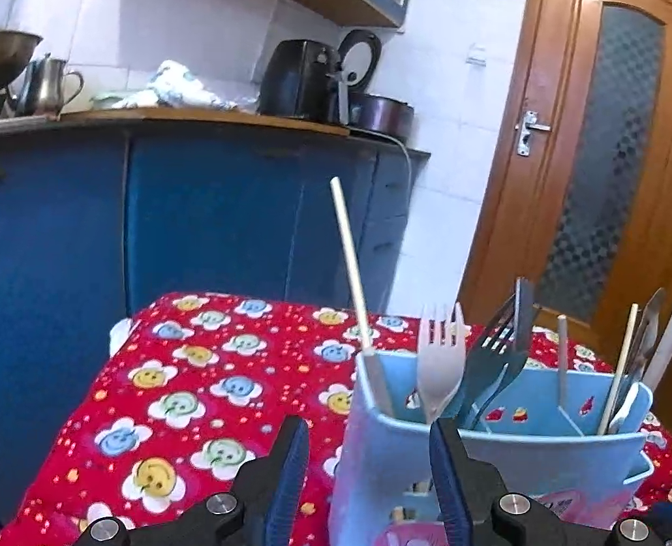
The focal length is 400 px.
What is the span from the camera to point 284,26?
132.4 cm

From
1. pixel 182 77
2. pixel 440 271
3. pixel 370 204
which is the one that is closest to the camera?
pixel 182 77

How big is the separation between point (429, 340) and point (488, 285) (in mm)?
1419

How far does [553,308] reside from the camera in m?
1.398

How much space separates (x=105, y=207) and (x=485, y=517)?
0.622 metres

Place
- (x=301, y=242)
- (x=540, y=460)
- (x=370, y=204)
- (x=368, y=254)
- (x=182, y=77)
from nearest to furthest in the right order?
1. (x=540, y=460)
2. (x=182, y=77)
3. (x=301, y=242)
4. (x=370, y=204)
5. (x=368, y=254)

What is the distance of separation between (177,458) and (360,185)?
107.1 cm

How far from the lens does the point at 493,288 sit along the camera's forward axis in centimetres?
150.0

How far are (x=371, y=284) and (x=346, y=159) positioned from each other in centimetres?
59.6

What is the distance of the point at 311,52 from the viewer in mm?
1100

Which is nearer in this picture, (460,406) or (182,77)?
(460,406)

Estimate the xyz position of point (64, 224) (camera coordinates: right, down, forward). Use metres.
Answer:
(-0.388, -0.081, 0.479)

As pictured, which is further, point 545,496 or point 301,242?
point 301,242

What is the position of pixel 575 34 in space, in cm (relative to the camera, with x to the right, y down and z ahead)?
(85.5, -93.9, 112.2)

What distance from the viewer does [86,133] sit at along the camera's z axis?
46.4cm

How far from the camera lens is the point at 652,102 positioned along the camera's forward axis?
40.88 inches

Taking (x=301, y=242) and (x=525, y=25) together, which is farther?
(x=525, y=25)

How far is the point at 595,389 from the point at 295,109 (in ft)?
3.685

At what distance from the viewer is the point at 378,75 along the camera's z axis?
1575 millimetres

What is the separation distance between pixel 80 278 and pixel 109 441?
1.325 ft

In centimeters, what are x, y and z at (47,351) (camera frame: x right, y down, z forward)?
(-44.8, 10.3, 49.5)

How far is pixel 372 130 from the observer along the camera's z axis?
4.554 feet

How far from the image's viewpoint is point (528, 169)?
1.345m
